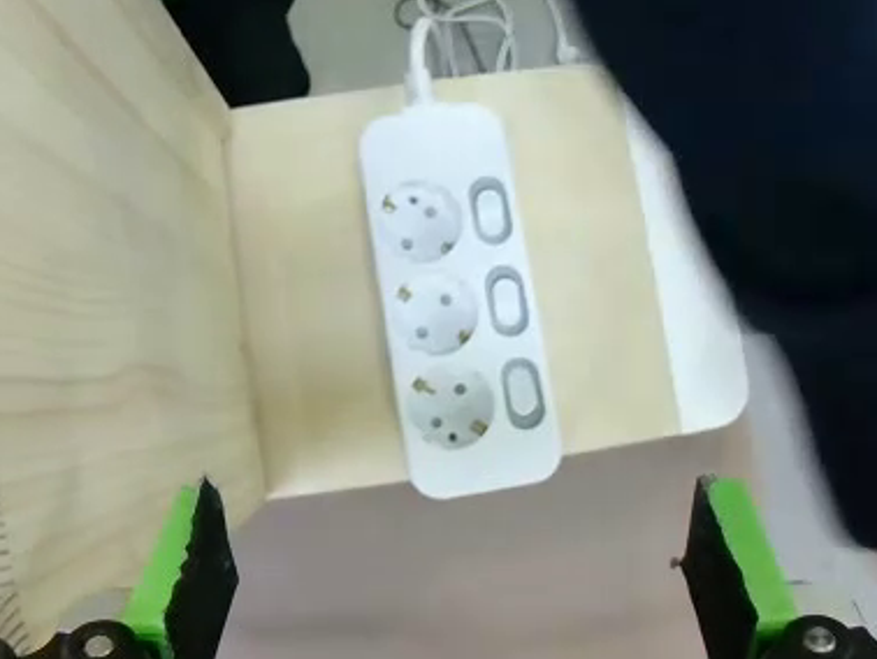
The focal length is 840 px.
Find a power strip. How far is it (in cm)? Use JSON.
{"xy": [474, 400], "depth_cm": 36.9}
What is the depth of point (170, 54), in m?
0.310
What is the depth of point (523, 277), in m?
0.380
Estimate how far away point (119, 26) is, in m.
0.246
